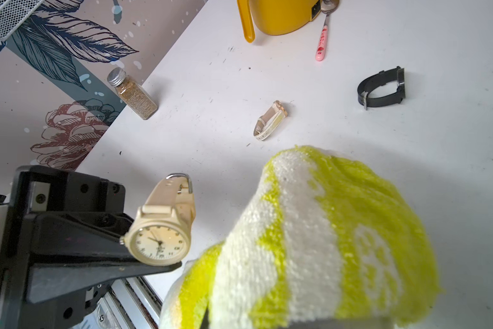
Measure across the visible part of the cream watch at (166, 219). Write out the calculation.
True size ≈ 2.9 cm
Edges: (141, 205), (191, 233)
Size in pixels = √((191 − 141)² + (233 − 205)²) = 57 px
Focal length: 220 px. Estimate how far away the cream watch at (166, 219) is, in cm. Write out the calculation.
Depth = focal length × true size / size in pixels = 220 × 2.9 / 57 = 11.2 cm
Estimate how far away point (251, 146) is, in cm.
39.9
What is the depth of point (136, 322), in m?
0.350
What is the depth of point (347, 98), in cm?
36.1
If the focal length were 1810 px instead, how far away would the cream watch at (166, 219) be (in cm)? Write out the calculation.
Depth = focal length × true size / size in pixels = 1810 × 2.9 / 57 = 92.1 cm
